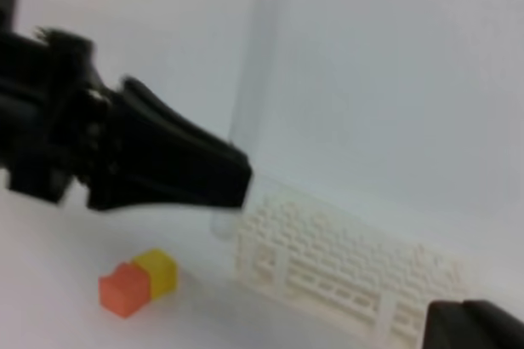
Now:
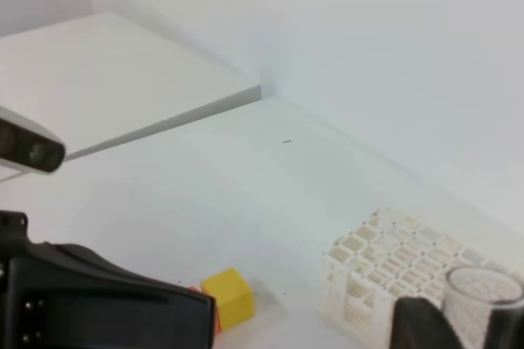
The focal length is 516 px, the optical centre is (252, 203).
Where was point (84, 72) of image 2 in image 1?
out of view
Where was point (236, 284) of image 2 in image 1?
[162, 259]
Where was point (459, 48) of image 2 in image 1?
[315, 84]
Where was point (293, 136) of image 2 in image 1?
hidden
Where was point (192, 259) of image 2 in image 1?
[113, 252]
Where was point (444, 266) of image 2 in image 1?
[321, 230]
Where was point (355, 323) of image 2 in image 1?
[260, 281]
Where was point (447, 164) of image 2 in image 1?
[311, 175]
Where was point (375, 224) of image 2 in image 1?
[268, 207]
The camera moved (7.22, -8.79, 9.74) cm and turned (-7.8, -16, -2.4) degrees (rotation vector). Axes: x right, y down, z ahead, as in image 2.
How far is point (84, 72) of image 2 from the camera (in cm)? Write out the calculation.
Match in image 1: out of view, so can't triangulate
Estimated depth ≈ 94.8 cm
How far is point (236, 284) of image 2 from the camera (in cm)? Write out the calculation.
Match in image 1: (162, 259)
Lens distortion: small
Without the rotation = (162, 259) rotated by (7.8, 16, 2.4) degrees = (307, 187)
Disparity in y = 187 − 284 = -97 px
Pixels from centre = 187 − 203 = -16 px
Depth = (focal length × move down − pixels from centre × move ahead) ÷ disparity = (516 × (-8.79) − (-16) × 9.74) ÷ (-97) = (-4535.64 − (-155.84)) ÷ (-97) = -4379.8 ÷ (-97) = 45.2 cm
